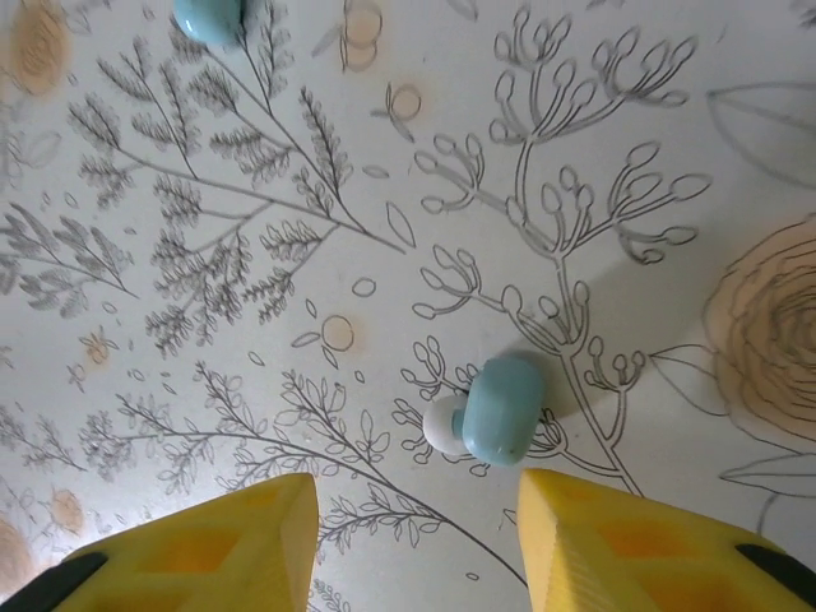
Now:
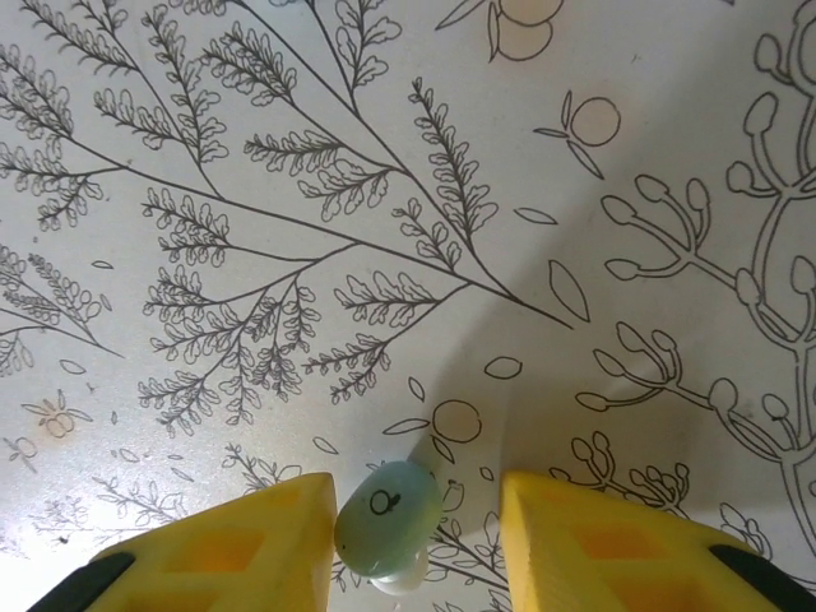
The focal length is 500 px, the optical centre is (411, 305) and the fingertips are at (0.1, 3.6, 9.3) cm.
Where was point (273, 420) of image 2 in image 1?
[224, 340]
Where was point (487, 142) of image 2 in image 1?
[344, 124]
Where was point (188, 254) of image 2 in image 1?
[177, 219]
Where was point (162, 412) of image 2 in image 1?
[159, 338]
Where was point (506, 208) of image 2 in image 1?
[358, 168]
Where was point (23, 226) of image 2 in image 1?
[89, 208]
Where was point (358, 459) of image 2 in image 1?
[276, 368]
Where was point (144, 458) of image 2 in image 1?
[147, 376]
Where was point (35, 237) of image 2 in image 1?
[95, 216]
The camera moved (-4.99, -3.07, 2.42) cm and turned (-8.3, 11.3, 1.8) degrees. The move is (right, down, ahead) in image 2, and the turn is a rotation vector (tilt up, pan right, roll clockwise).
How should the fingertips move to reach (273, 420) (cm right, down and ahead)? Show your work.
Match in image 1: (224, 340)
Lens distortion: small
Corrected for the turn = (224, 340) rotated by (8.3, -11.3, -1.8) degrees = (101, 275)
Parallax in x = 101 - 273 = -172 px
Pixels from centre = 101 - 411 = -310 px
Depth = (focal length · move right - pixels from centre · move ahead) / parallax = (500 · (-4.99) - (-310) · 2.42) / (-172) = (-2495 - (-750.2)) / (-172) = -1744.8 / (-172) = 10.1 cm
Right of the camera = (x - centre x) · depth / focal length = (273 - 411) · 10.1 / 500 = -2.8 cm
Down from the camera = (y - centre y) · depth / focal length = (420 - 305) · 10.1 / 500 = 2.3 cm
From the fingertips = (right, down, depth) - fingertips = (-2.8, 2.3, 10.1) - (0.1, 3.6, 9.3) = (-2.9, -1.3, 0.8) cm
If I closed now, would that point be between the fingertips? maybe
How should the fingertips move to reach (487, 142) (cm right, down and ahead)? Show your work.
Match in image 1: (344, 124)
Lens distortion: small
Corrected for the turn = (344, 124) rotated by (8.3, -11.3, -1.8) degrees = (223, 29)
Parallax in x = 223 - 487 = -264 px
Pixels from centre = 223 - 411 = -188 px
Depth = (focal length · move right - pixels from centre · move ahead) / parallax = (500 · (-4.99) - (-188) · 2.42) / (-264) = (-2495 - (-454.96)) / (-264) = -2040.04 / (-264) = 7.7 cm
Right of the camera = (x - centre x) · depth / focal length = (487 - 411) · 7.7 / 500 = 1.2 cm
Down from the camera = (y - centre y) · depth / focal length = (142 - 305) · 7.7 / 500 = -2.5 cm
From the fingertips = (right, down, depth) - fingertips = (1.2, -2.5, 7.7) - (0.1, 3.6, 9.3) = (1.1, -6.1, -1.6) cm
If I closed now, would that point be between the fingertips? no
